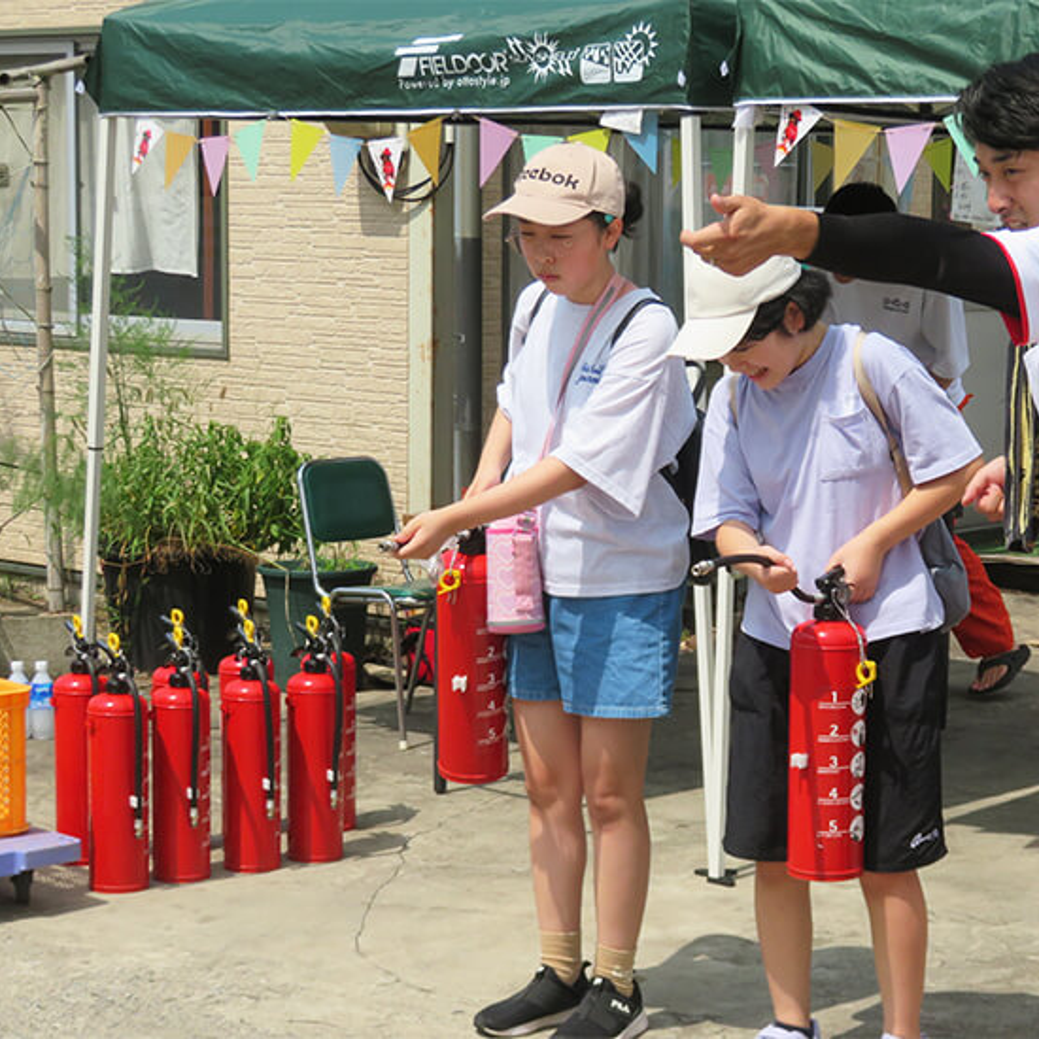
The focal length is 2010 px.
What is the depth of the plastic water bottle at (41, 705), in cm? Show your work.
Opposite edges: (40, 660), (40, 740)
Physical size: about 30.9 cm
Size in the image = 740 - 660 = 80 px
Depth = focal length * physical size / size in the image = 2010 * 30.9 / 80 = 776.4 cm
